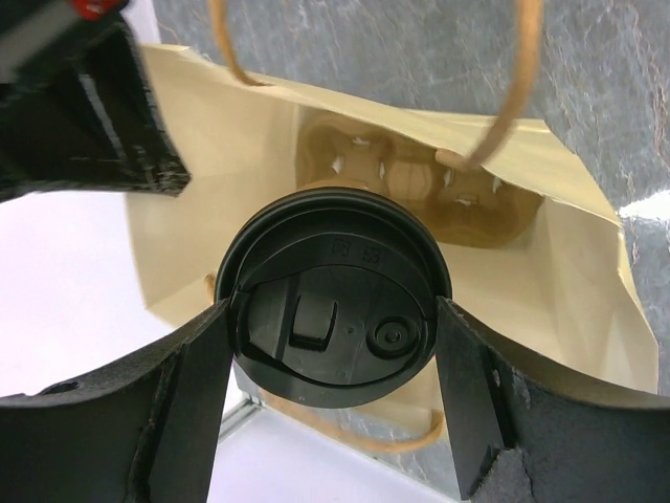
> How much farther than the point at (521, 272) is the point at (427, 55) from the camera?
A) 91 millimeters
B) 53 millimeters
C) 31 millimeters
B) 53 millimeters
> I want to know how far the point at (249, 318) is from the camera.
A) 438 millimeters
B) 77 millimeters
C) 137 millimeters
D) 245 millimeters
C) 137 millimeters
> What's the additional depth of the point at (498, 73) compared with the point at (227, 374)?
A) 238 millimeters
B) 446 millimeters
A) 238 millimeters
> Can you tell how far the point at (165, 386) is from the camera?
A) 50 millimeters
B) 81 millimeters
B) 81 millimeters
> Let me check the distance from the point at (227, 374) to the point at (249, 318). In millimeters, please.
21 millimeters
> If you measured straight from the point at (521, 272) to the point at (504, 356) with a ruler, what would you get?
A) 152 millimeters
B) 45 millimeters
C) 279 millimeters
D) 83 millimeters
C) 279 millimeters
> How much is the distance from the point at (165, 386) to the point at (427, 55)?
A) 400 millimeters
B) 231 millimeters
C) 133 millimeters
A) 400 millimeters
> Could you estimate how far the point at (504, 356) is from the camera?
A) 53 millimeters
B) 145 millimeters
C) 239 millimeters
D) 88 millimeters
D) 88 millimeters
